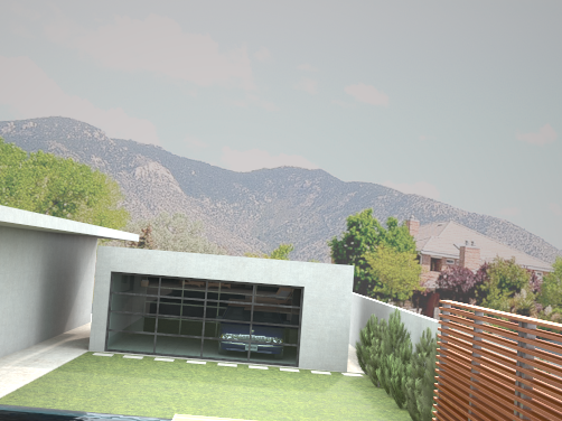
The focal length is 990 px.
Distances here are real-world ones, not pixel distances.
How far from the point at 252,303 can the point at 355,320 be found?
8749mm

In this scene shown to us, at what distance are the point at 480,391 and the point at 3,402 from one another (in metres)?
8.86

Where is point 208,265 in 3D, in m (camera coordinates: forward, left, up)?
(26.12, 1.92, -1.47)

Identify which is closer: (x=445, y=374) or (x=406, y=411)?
(x=445, y=374)

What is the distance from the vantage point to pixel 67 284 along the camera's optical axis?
30359mm

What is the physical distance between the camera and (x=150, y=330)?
1029 inches

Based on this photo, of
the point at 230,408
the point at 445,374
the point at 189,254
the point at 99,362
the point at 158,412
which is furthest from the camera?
the point at 189,254

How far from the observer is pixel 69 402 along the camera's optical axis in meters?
16.8

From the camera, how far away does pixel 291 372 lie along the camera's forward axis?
25000mm

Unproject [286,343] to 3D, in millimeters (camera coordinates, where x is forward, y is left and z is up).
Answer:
(26237, -117, -3496)

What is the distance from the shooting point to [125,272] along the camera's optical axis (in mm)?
26155

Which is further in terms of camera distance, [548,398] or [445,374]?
[445,374]

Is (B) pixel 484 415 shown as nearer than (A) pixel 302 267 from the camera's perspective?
Yes

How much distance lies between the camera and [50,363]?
2224cm

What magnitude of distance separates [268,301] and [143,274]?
133 inches

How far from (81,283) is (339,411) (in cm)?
1620

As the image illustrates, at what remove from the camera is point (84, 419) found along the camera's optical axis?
1182 cm

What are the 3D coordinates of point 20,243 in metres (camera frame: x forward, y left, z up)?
(23.62, 6.30, -0.80)

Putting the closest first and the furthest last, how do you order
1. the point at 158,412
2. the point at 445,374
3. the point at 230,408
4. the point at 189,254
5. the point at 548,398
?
the point at 548,398, the point at 445,374, the point at 158,412, the point at 230,408, the point at 189,254

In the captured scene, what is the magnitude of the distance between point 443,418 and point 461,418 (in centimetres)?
111

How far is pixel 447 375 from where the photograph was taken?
11811mm

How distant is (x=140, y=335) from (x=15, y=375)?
265 inches

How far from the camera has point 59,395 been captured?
1751cm
